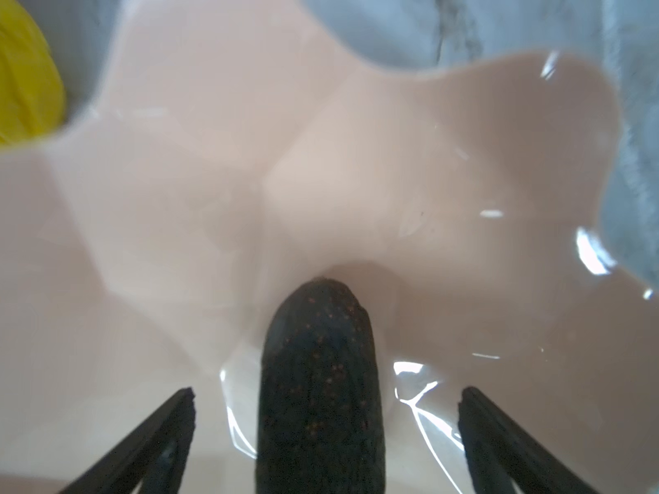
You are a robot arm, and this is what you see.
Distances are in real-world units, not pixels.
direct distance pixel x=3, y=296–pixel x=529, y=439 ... 5.6 inches
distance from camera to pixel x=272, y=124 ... 3.1 inches
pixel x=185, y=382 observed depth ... 4.7 inches
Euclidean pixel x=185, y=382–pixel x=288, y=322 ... 2.3 inches
